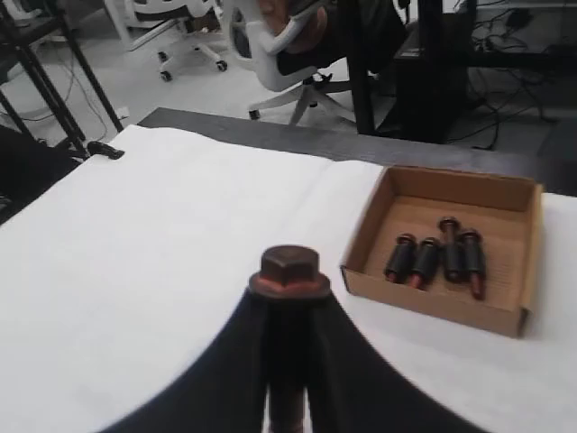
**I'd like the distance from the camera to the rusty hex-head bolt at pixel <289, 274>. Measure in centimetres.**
Close to 10.9 cm.

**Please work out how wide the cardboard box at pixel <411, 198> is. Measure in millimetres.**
157 mm wide.

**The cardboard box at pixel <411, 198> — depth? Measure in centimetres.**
Depth: 51.4 cm.

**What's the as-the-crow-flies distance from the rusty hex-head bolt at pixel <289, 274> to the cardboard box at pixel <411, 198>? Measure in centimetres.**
It's about 43.0 cm.

